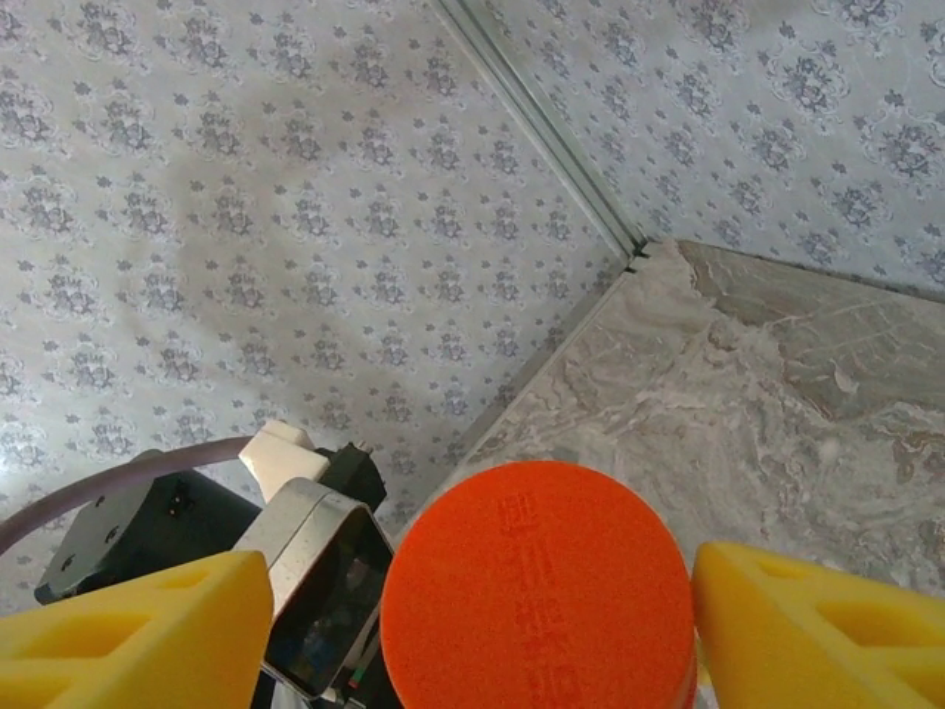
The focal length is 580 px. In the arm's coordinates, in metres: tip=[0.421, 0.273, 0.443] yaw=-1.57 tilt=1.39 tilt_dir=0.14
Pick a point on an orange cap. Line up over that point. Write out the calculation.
Orange cap: pixel (536, 590)
Going straight down, the gripper lands at: (481, 573)
Gap right in the picture: about 0.008 m
Gap up in the picture: about -0.005 m
Picture right, in the arm's axes = (cos(yaw), sin(yaw)) = (cos(-1.57), sin(-1.57)) = (0.001, -1.000)
Picture up, in the arm's axes = (-sin(yaw), cos(yaw)) = (1.000, 0.001)
Move = gap right * picture right + gap up * picture up = 0.008 * (0.001, -1.000) + (-0.005) * (1.000, 0.001) = (-0.005, -0.008) m
Goal = tip + move = (0.421, 0.273) + (-0.005, -0.008) = (0.416, 0.265) m
Length of the move = sqrt((-0.005)^2 + (-0.008)^2) = 0.009 m
Lined up before the move (within 0.02 m)? 0.009 < 0.02, so yes
